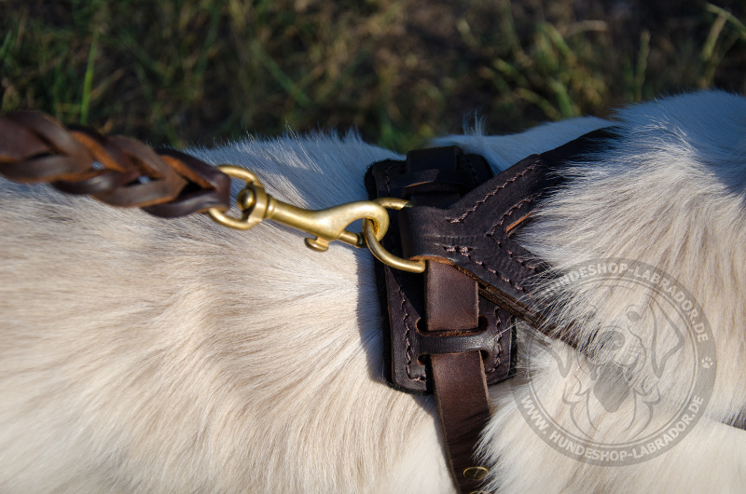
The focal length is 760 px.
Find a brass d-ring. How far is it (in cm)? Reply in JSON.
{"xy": [379, 247], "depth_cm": 40.1}
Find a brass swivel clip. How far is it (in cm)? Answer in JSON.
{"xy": [315, 219], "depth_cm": 38.5}
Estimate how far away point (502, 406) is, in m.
0.434
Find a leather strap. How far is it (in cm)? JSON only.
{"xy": [462, 411], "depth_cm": 42.1}
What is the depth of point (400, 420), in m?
0.430
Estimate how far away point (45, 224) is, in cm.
42.6
